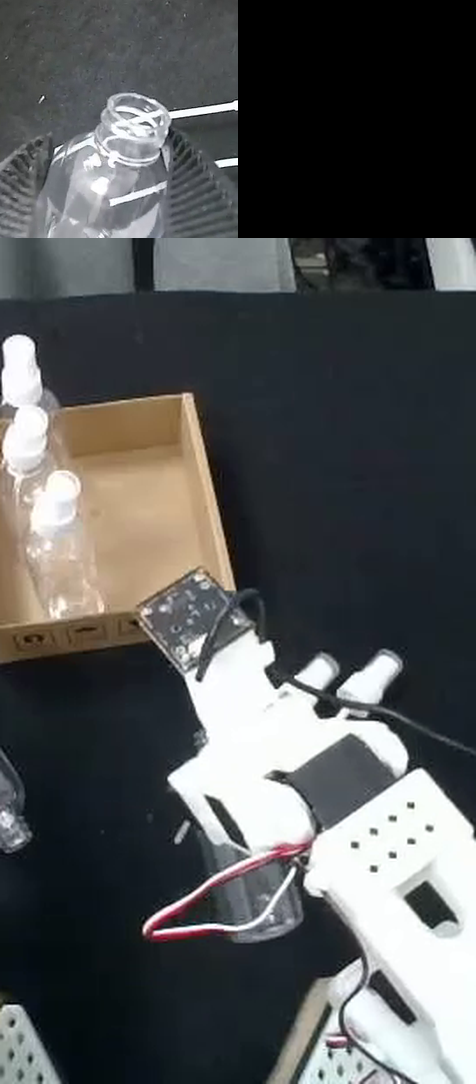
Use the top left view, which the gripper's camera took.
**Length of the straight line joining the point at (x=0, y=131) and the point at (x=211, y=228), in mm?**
~116 millimeters

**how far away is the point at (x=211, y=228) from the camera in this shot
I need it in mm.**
Roughly 91 millimeters.

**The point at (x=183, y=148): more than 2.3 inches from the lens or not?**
yes

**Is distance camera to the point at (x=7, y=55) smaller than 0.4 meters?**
yes

